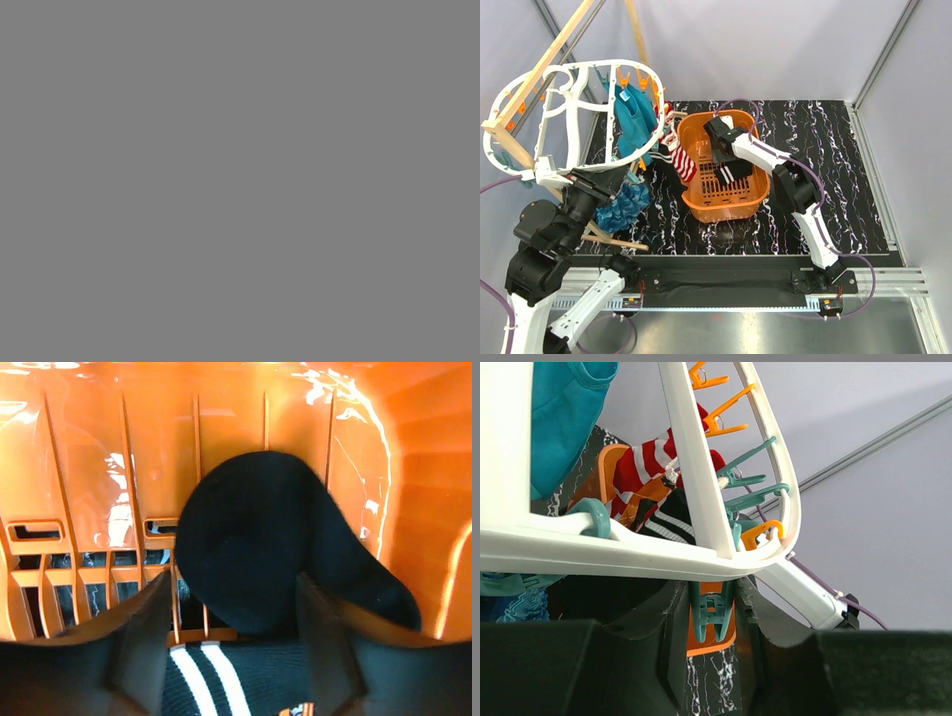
What distance is point (182,599) from the camera at? Use centimeters. A rough figure will do. Spell it out.
sixteen centimetres
Report the depth value at the basket sock at (251,532). Use centimeters. A rough figure will do. Spell it out.
fifteen centimetres
Distance from camera to point (406,374): does it exceed 30 centimetres?
no
Depth estimate for point (124,608), please. Use centimeters. A rough figure will do. Spell it out.
ten centimetres
Need depth of point (247,507) from the camera. Use centimeters. A rough figure will do. Spell it out.
fourteen centimetres
Give me the range from the camera to point (312,383). Use centimeters. A rough figure will do. Spell it out.
fourteen centimetres
